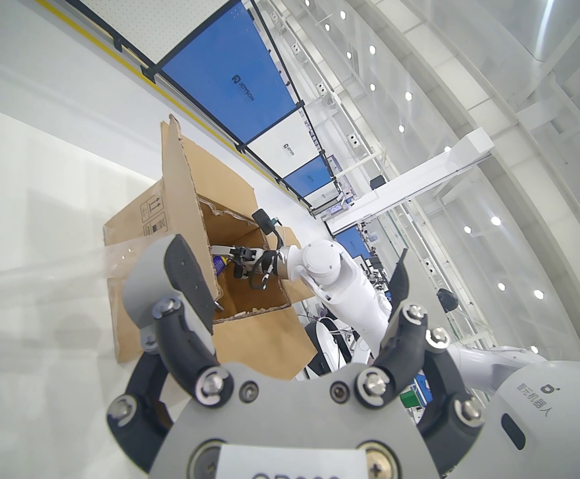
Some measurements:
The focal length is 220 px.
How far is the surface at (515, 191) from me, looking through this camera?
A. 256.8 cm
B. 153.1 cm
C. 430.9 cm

C

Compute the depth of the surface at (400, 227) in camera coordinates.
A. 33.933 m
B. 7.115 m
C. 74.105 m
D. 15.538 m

B

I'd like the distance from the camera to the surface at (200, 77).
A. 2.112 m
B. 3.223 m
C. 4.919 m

A

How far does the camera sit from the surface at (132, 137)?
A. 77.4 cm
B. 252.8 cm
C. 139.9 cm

C

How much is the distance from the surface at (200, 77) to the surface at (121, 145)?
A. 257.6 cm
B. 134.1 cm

B

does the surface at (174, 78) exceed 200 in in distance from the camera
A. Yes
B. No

B

